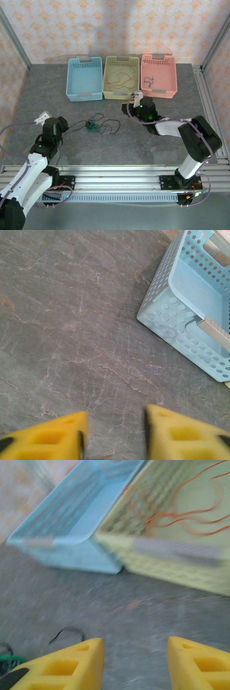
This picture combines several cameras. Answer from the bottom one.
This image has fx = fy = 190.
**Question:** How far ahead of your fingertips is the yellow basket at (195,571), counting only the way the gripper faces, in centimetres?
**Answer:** The yellow basket at (195,571) is 9.4 centimetres ahead.

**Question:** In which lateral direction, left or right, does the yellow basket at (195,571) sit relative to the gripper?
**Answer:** My answer: right.

